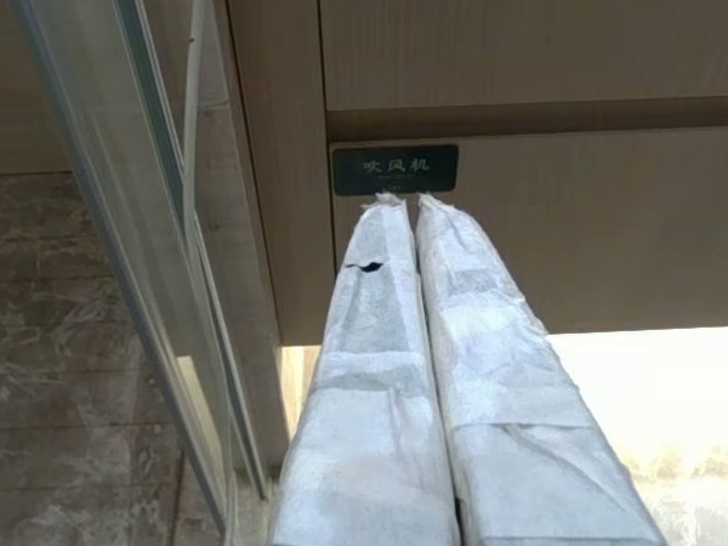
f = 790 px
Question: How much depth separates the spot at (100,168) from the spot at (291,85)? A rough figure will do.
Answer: By about 26cm.

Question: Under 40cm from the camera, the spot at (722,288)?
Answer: nope

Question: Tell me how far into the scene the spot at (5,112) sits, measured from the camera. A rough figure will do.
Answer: Its depth is about 111cm.

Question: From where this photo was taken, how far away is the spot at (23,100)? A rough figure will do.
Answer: Somewhere near 110cm.

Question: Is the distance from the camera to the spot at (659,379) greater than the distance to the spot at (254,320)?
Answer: yep

